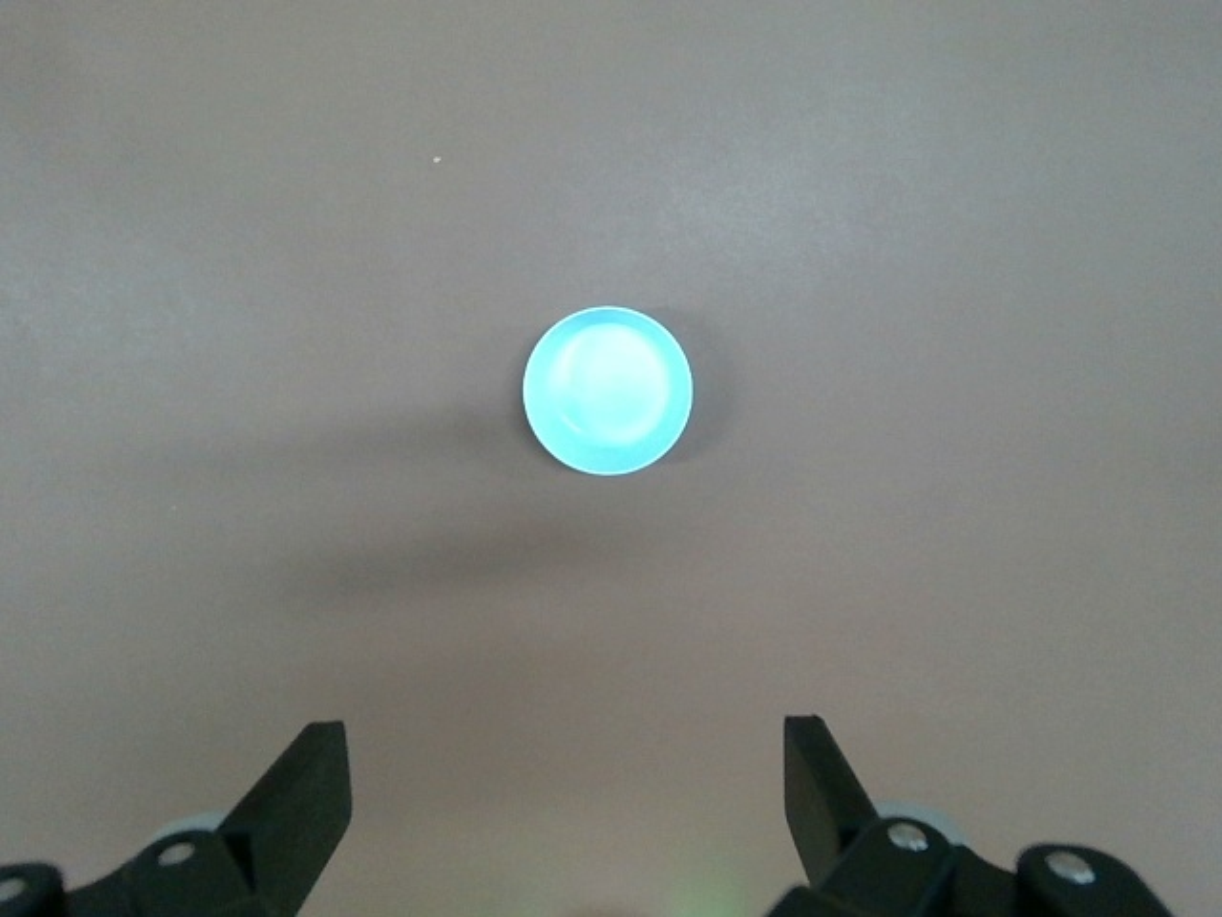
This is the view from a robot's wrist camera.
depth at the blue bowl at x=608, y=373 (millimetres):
564
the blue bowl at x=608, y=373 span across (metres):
0.124
